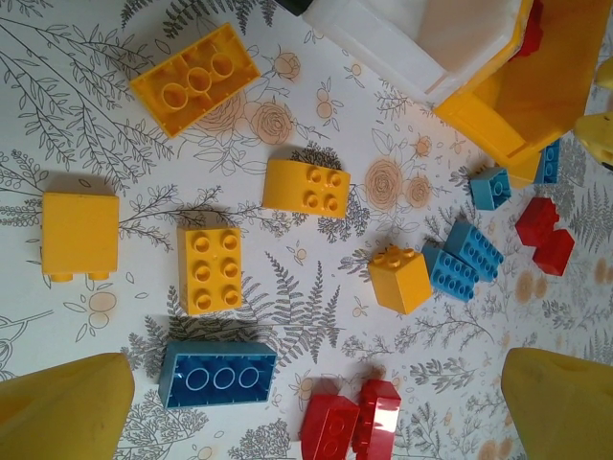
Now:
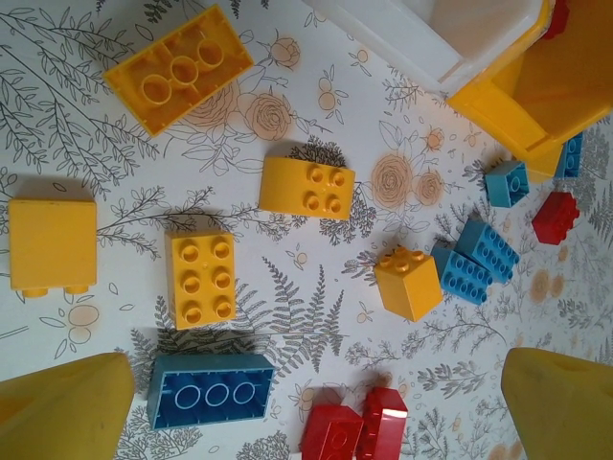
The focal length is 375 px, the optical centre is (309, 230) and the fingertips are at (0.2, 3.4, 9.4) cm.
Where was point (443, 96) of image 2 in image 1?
[430, 106]
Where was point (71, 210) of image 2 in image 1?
[96, 203]
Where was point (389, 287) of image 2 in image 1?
[382, 283]
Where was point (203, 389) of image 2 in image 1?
[211, 372]
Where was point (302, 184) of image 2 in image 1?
[302, 184]
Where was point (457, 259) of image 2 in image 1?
[445, 257]
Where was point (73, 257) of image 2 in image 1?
[97, 246]
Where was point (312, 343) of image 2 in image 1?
[311, 335]
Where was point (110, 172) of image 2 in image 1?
[130, 170]
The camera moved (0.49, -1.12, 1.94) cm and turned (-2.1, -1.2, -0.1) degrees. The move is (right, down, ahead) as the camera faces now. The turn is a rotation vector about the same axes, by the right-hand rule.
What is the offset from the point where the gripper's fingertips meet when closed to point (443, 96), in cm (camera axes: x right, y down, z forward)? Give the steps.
Same point in image 1: (430, 106)
Lens distortion: small
Without the rotation = (430, 106) rotated by (2.1, 1.2, 0.1) degrees = (441, 90)
Parallax in y = 90 − 96 = -6 px, too small to triangulate
Depth by eye ≈ 24.9 cm
Right of the camera = (x − centre x) × depth / focal length = (443 − 309) × 24.9 / 375 = 8.9 cm
Down from the camera = (y − centre y) × depth / focal length = (96 − 230) × 24.9 / 375 = -8.9 cm
Offset = (right, down, depth) − fingertips = (8.9, -8.9, 24.9) − (0.2, 3.4, 9.4) = (8.7, -12.3, 15.5) cm
Between the fingers? no
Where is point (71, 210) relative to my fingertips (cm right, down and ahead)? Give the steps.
Same point in image 1: (96, 203)
Lens distortion: small
Without the rotation = (96, 203) rotated by (2.1, 1.2, 0.1) degrees = (106, 189)
Parallax in x = 106 − 71 = 35 px
Pixels from centre = 106 − 309 = -203 px
Depth = (focal length × move right − pixels from centre × move ahead) / parallax = (375 × 0.49 − (-203) × 1.94) / 35 = (183.75 − (-393.82)) / 35 = 577.57 / 35 = 16.5 cm
Right of the camera = (x − centre x) × depth / focal length = (71 − 309) × 16.5 / 375 = -10.5 cm
Down from the camera = (y − centre y) × depth / focal length = (210 − 230) × 16.5 / 375 = -0.9 cm
Offset = (right, down, depth) − fingertips = (-10.5, -0.9, 16.5) − (0.2, 3.4, 9.4) = (-10.7, -4.3, 7.1) cm
Between the fingers? no
